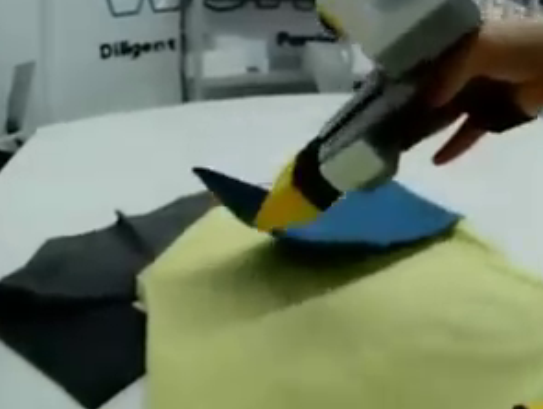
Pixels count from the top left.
Which one is closer up, pixel (69, 345) or pixel (352, 65)?
=> Pixel (69, 345)
I want to know how far pixel (96, 242) is from pixel (115, 354). In millimetres, please.
=> 166 millimeters
Tell me the distance between the camera and pixel (103, 293). In millimetres, please.
=> 289 millimeters
Checking: how far is pixel (323, 247) from my camera right now? In millimetres, please.
=> 347 millimeters
camera to pixel (115, 354) distance pls
In millimetres, please.
=> 237 millimeters
From the camera, how far is pixel (4, 354)? In millimetres, please.
=> 228 millimeters
Estimate depth: pixel (96, 242). In millimetres, please.
=> 372 millimeters
